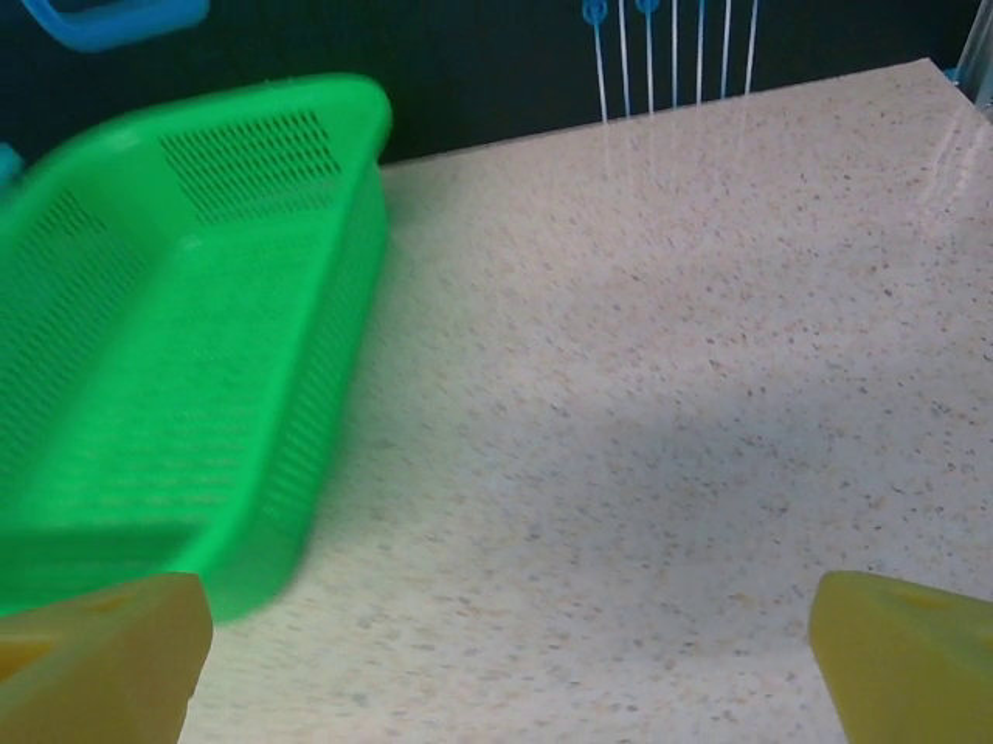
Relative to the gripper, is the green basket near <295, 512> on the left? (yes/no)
yes
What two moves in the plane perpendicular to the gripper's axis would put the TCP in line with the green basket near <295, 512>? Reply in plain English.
The alignment correction needed for the green basket near <295, 512> in gripper coordinates is 10 centimetres to the left and 11 centimetres down.
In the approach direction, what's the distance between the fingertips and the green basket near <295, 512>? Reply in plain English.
To be level with the green basket near <295, 512>, the gripper must still advance 16 centimetres.
